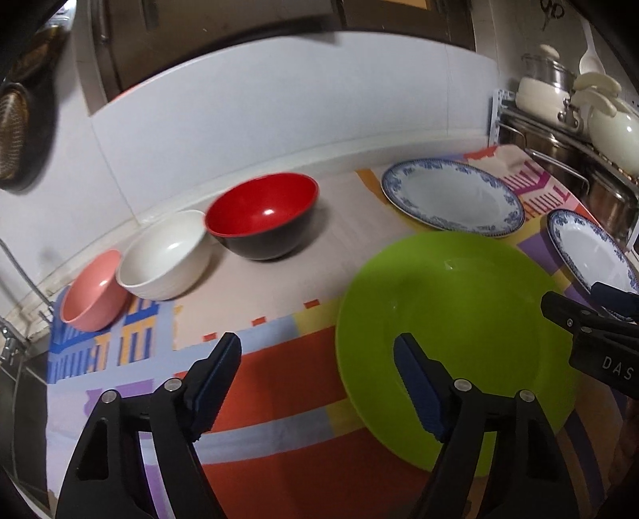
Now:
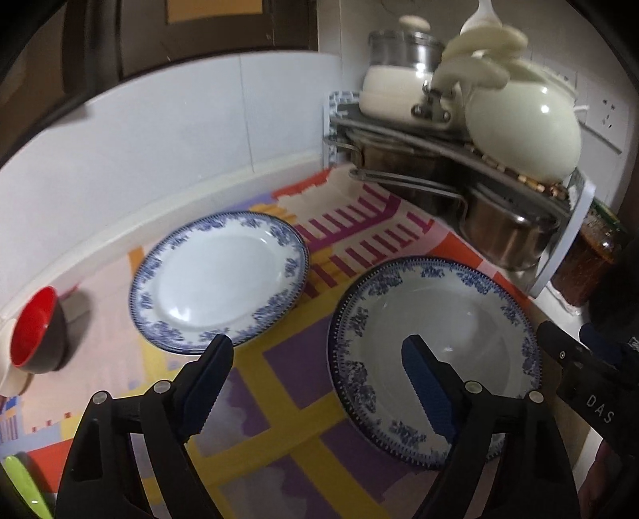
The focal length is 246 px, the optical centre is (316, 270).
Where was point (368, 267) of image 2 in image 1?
[546, 212]
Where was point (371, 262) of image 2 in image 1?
[546, 210]
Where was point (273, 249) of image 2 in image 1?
[488, 188]
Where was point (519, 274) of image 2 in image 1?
[618, 240]
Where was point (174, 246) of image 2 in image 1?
[406, 173]
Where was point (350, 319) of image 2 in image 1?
[554, 232]
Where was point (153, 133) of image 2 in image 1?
[389, 80]
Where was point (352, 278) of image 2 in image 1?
[540, 215]
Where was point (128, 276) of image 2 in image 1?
[364, 187]
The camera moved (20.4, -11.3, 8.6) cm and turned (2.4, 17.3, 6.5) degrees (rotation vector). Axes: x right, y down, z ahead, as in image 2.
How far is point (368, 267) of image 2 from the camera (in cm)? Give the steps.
Match in image 1: (546, 212)
Lens distortion: too large to triangulate
Estimated depth ≈ 26.9 cm
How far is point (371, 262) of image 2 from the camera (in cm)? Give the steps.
Match in image 1: (546, 210)
Lens distortion: too large to triangulate
Estimated depth ≈ 27.3 cm
